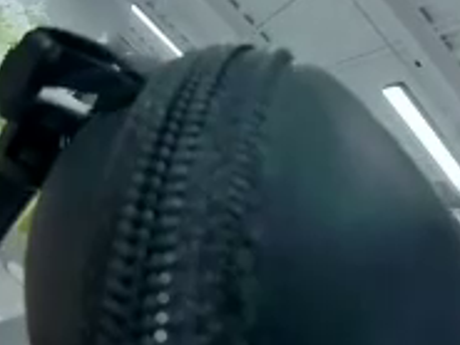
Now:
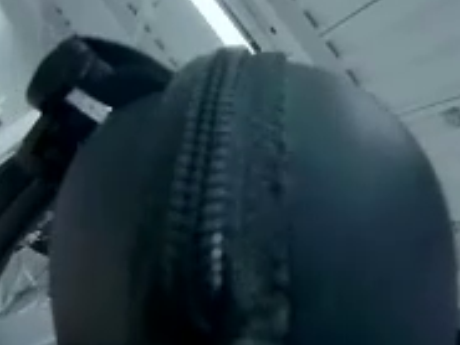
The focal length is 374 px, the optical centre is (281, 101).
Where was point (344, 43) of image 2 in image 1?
out of view
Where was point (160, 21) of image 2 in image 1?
out of view
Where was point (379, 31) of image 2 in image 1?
out of view
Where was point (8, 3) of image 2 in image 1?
out of view
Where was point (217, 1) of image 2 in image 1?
out of view
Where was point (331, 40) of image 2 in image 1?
out of view
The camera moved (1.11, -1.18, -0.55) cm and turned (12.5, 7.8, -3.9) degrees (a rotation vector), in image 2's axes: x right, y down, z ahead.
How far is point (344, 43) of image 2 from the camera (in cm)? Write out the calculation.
In image 1: out of view, so can't triangulate
Depth by eye ≈ 236.7 cm
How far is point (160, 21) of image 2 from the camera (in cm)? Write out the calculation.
In image 1: out of view, so can't triangulate
Depth by eye ≈ 353.0 cm
